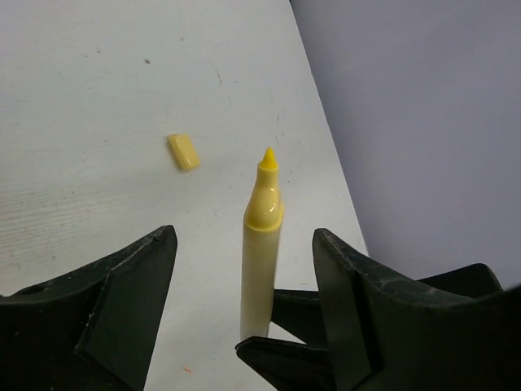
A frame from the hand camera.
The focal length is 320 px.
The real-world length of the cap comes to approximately 4 cm.
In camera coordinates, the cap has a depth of 36 cm.
